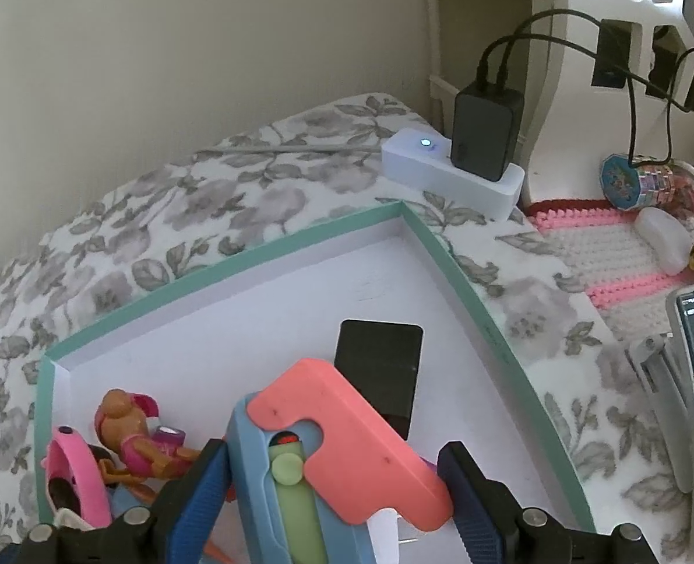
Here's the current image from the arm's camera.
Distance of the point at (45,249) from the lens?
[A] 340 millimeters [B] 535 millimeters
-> [A]
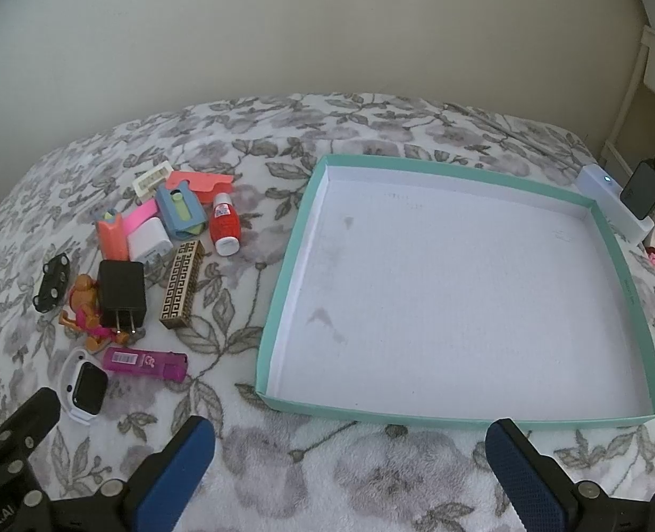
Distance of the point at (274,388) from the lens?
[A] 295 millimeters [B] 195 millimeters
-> [B]
